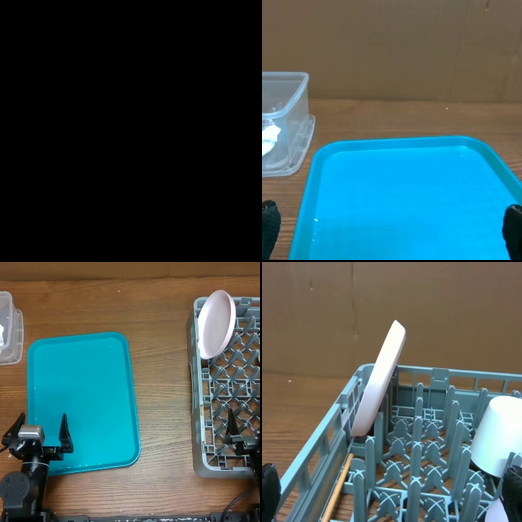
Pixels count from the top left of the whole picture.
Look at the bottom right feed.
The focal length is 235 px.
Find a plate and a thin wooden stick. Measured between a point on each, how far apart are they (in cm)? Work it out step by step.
Plate: at (377, 377), depth ~ 27.0 cm
Thin wooden stick: at (338, 485), depth ~ 28.5 cm
Gap in the image plane ~ 14.1 cm
Depth gap = 28.5 - 27.0 = 1.5 cm
Total distance = sqrt(gap in the image plane**2 + depth gap**2) = sqrt(14.1**2 + 1.5**2) = 14.2 cm
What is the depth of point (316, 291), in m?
0.55
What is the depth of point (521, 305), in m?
0.53
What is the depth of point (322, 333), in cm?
59.5
